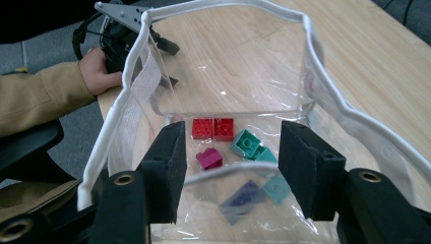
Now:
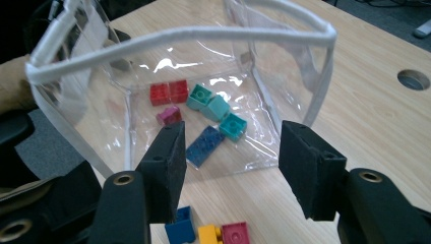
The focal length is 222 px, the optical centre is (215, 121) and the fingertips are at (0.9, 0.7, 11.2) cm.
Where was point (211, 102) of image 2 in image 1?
[258, 155]
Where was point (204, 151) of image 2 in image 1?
[241, 207]
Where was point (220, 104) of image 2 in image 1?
[267, 161]
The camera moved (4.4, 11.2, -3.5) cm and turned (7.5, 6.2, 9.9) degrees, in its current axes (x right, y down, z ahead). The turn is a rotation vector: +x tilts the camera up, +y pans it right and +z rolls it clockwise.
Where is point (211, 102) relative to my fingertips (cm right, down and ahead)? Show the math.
In image 1: (258, 155)
Lens distortion: small
With the camera's turn undone = (258, 155) rotated by (-7.5, -6.2, -9.9) degrees = (242, 179)
Parallax in y = 179 - 102 = 77 px
Pixels from centre = 179 - 121 = 58 px
Depth = (focal length * move down - pixels from centre * move ahead) / parallax = (222 * 11.2 - 58 * (-3.5)) / 77 = (2486.4 - (-203)) / 77 = 2689.4 / 77 = 34.9 cm
Right of the camera ≈ -0.5 cm
Down from the camera ≈ -3.1 cm
From the fingertips = (right, down, depth) - fingertips = (-0.5, -3.1, 34.9) - (0.9, 0.7, 11.2) = (-1.4, -3.8, 23.7) cm
If I closed now, would that point be between the fingertips? no
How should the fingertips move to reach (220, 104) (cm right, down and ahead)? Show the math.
In image 1: (267, 161)
Lens distortion: small
With the camera's turn undone = (267, 161) rotated by (-7.5, -6.2, -9.9) degrees = (252, 183)
Parallax in y = 183 - 104 = 79 px
Pixels from centre = 183 - 121 = 62 px
Depth = (focal length * move down - pixels from centre * move ahead) / parallax = (222 * 11.2 - 62 * (-3.5)) / 79 = (2486.4 - (-217)) / 79 = 2703.4 / 79 = 34.2 cm
Right of the camera ≈ 0.8 cm
Down from the camera ≈ -2.8 cm
From the fingertips = (right, down, depth) - fingertips = (0.8, -2.8, 34.2) - (0.9, 0.7, 11.2) = (-0.1, -3.5, 23.0) cm
If I closed now, would that point be between the fingertips? no
